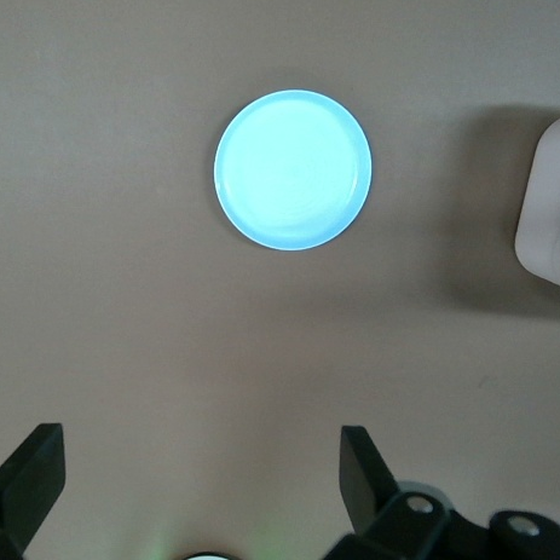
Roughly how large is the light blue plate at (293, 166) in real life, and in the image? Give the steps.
Physical span ≈ 18.6 cm
Opposite edges: (236, 226), (349, 113)
Span in the image = √((349 - 236)² + (226 - 113)²) = 160 px
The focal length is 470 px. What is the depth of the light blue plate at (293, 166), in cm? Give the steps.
Distance = focal length · physical span / span in the image = 470 · 18.6 / 160 = 54.6 cm
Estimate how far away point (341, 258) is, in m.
0.595
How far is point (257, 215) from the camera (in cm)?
57.9
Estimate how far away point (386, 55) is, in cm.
54.4
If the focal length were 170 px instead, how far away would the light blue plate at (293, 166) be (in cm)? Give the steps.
Distance = focal length · physical span / span in the image = 170 · 18.6 / 160 = 19.8 cm
